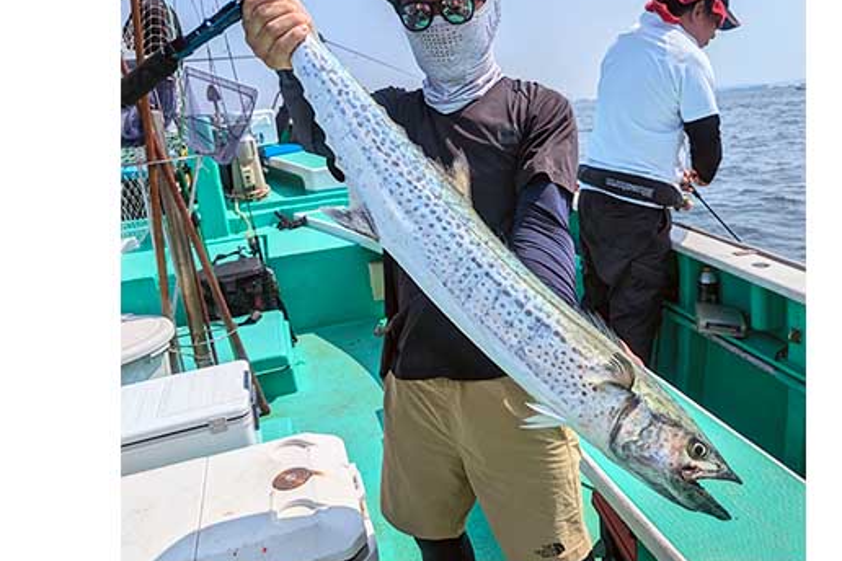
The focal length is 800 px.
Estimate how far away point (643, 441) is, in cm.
142.2
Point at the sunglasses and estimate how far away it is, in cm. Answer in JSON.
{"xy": [443, 7], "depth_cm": 149.3}
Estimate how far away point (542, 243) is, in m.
1.54
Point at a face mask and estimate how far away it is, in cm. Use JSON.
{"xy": [457, 57], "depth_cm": 154.7}
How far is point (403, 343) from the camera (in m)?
1.64
